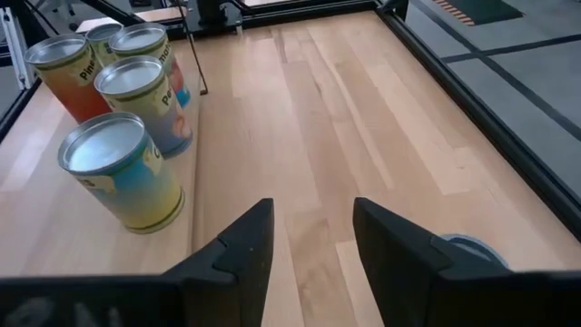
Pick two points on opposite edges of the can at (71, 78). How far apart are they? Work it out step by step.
Actual size ≈ 6.5 cm
Opposite edges: (54, 93), (95, 58)
Size in the image = sqrt((95 - 54)^2 + (93 - 58)^2) = 54 px
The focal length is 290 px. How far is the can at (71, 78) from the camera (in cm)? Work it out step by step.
Depth = focal length * actual size / size in the image = 290 * 6.5 / 54 = 34.9 cm
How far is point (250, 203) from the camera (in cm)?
35.9
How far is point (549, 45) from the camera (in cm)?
197.3
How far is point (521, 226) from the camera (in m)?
0.315
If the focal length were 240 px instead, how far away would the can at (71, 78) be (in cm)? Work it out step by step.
Depth = focal length * actual size / size in the image = 240 * 6.5 / 54 = 28.9 cm
